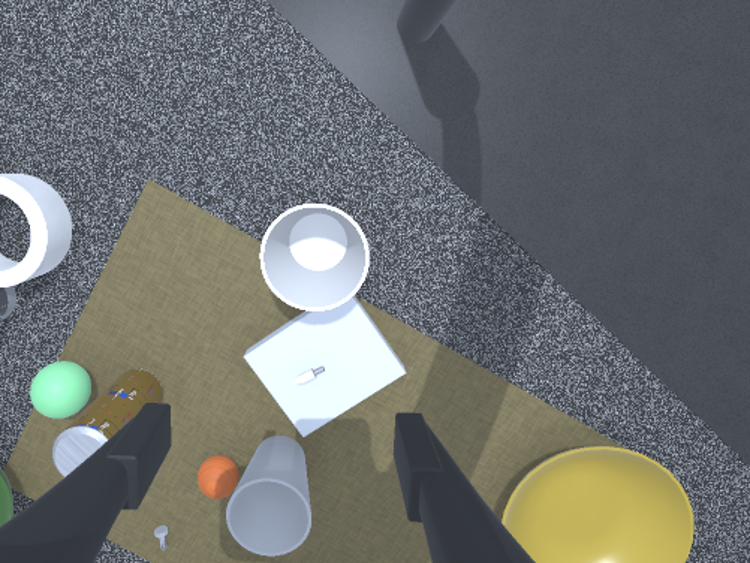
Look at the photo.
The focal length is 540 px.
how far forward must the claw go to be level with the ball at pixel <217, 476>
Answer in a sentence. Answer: In the gripper's forward direction, the gap from the tips to the ball at pixel <217, 476> measures 13.7 inches.
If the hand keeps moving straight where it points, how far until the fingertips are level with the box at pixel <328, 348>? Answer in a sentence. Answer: In the pointing direction, the distance still to close between the jaws and the box at pixel <328, 348> is 14.4 inches.
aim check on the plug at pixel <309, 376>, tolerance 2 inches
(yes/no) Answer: No.
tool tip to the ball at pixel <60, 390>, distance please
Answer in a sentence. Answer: Right now, the ball at pixel <60, 390> is 17.4 inches from the gripper tips.
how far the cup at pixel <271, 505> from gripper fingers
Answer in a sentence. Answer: The gap from the gripper tips to the cup at pixel <271, 505> is around 17.4 inches.
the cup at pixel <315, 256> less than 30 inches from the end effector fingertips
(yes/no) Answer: Yes.
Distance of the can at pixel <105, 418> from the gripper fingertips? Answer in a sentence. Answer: The can at pixel <105, 418> sits 14.2 inches from the gripper's fingertips.
